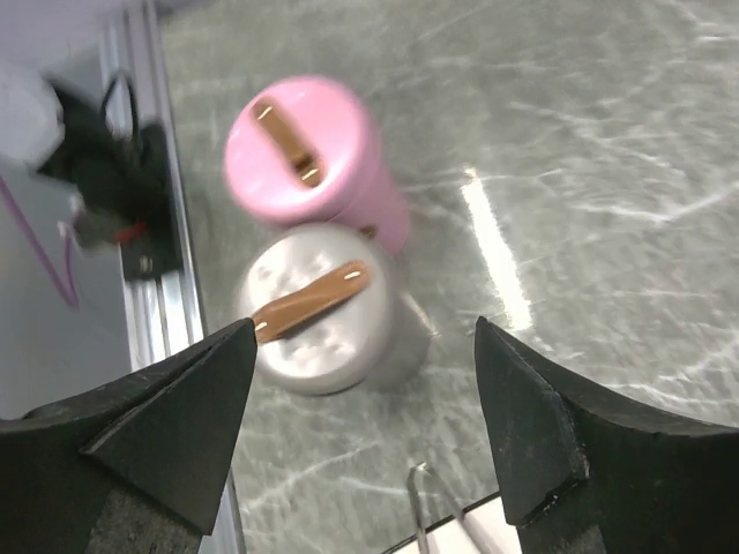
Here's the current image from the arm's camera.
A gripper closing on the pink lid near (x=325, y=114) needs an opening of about 10.4 centimeters.
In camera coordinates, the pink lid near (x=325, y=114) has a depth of 30.0 centimeters.
